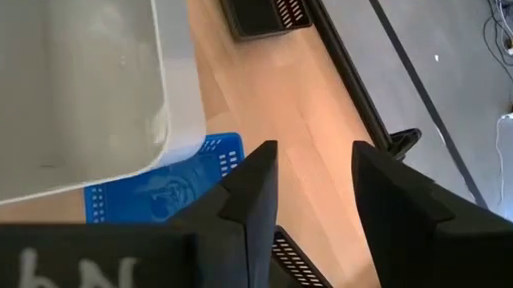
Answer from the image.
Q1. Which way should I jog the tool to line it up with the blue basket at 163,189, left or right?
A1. Going by the photo, left.

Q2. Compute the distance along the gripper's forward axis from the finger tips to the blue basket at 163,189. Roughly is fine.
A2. Looks like 21 centimeters.

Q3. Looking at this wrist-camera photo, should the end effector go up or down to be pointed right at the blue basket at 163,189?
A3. Down.

